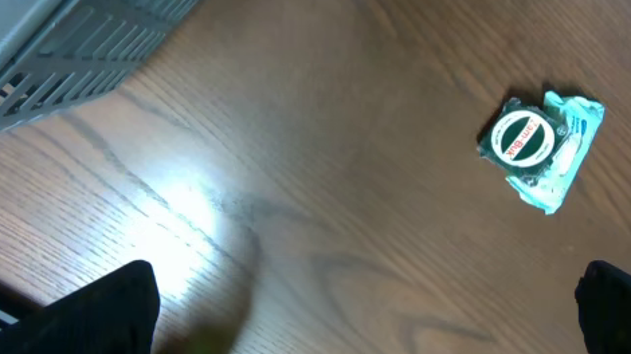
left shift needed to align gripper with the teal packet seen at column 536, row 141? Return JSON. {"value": false}
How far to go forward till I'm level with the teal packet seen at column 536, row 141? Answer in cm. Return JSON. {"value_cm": 29.5}
